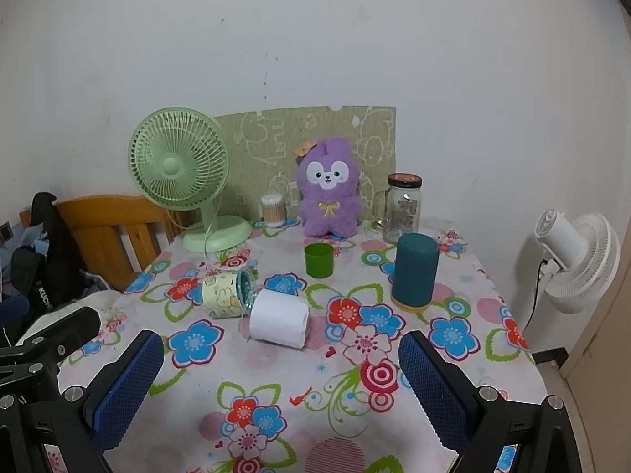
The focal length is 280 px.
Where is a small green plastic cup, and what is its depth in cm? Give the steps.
Pixel: (319, 260)
Opposite edges: (319, 241), (319, 278)
Size in the image = 278 − 241 = 37 px
Actual size ≈ 6.8 cm
Distance = focal length × actual size ÷ size in the image = 280 × 6.8 ÷ 37 = 51.5 cm
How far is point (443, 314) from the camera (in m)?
0.366
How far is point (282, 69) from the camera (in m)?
0.545
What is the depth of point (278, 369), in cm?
32.5
